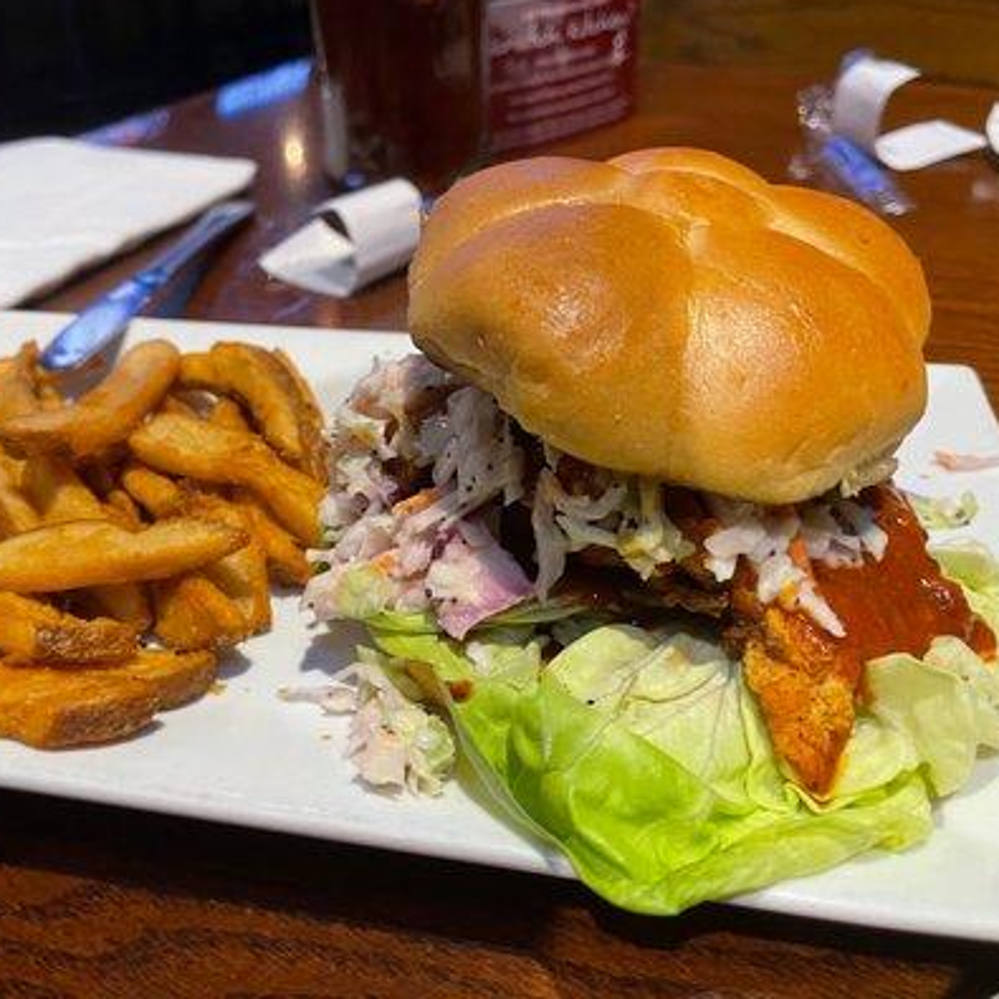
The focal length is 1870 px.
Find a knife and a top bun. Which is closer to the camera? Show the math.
Knife: at (142, 289), depth: about 59.9 cm
Top bun: at (679, 317), depth: about 37.8 cm
Comparison: 37.8 < 59.9
Answer: top bun
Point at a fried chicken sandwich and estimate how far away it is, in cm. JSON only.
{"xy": [666, 522], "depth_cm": 38.9}
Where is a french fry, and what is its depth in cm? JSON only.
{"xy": [99, 555], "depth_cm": 42.0}
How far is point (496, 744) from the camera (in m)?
0.387
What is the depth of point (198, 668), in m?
0.410
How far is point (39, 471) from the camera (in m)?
0.462
